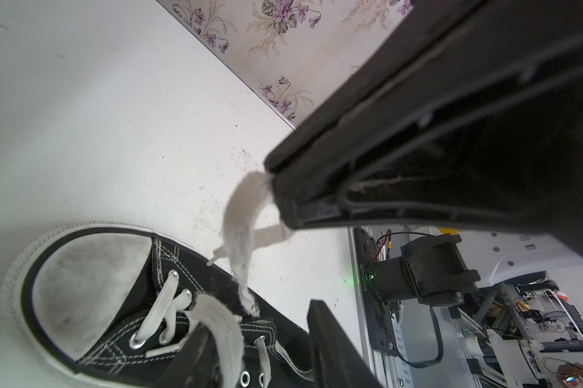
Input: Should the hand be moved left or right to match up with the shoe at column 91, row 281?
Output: left
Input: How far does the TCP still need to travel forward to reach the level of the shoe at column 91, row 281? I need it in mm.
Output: 26
